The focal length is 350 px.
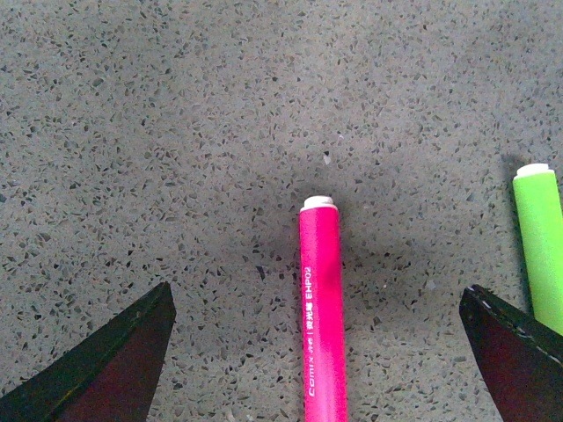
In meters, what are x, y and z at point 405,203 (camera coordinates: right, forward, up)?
(0.053, 0.149, 0.005)

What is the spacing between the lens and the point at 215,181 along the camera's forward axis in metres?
0.144

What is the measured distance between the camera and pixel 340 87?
159mm

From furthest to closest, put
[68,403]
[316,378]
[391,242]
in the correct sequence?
[391,242], [316,378], [68,403]

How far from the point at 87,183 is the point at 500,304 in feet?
0.482

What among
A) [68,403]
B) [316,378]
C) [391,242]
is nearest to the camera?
[68,403]

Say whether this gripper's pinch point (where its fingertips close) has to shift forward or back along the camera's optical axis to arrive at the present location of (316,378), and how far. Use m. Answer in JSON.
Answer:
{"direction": "forward", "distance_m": 0.020}

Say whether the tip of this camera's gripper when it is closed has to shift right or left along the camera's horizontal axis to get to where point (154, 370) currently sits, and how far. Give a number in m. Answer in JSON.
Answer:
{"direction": "left", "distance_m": 0.040}

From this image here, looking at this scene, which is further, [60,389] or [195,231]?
[195,231]

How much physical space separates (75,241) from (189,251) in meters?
0.044

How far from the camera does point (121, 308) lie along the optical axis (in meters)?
0.130

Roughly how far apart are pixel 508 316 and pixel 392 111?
105mm

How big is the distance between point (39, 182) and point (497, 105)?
0.204m

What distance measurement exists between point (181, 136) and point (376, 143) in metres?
0.084

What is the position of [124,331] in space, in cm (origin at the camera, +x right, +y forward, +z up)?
(-3.5, 7.6, -2.6)

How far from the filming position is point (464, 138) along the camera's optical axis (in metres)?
0.159

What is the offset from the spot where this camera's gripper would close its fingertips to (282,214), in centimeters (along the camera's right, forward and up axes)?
(-0.7, 4.3, 2.3)

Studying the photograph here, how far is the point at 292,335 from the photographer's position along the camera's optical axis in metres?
0.132

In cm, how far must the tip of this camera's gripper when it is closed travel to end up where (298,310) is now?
3.7

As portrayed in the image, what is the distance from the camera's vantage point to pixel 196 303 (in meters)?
0.132

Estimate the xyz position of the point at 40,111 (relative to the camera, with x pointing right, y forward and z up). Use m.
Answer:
(-0.101, 0.145, 0.044)

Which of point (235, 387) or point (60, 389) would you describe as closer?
point (60, 389)

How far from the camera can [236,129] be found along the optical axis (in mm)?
150

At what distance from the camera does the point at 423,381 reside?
0.434 ft

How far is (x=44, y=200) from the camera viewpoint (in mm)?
137

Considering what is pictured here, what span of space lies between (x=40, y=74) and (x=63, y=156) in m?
0.040

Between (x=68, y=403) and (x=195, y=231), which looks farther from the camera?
(x=195, y=231)
